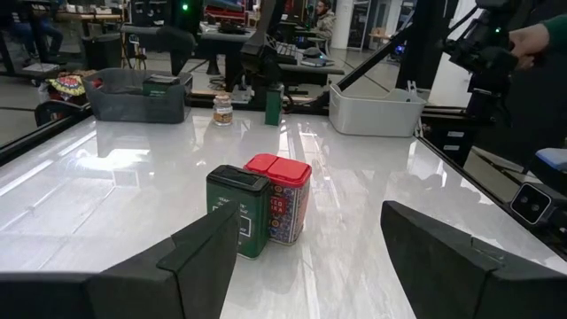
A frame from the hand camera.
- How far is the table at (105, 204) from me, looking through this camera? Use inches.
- 13.9 in
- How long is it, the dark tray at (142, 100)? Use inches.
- 7.5 in
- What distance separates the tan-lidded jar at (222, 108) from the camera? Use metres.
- 0.612 m
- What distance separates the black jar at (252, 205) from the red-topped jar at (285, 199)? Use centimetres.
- 3.9 cm
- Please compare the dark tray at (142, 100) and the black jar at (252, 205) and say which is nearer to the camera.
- the black jar
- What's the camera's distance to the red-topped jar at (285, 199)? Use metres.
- 0.286 m
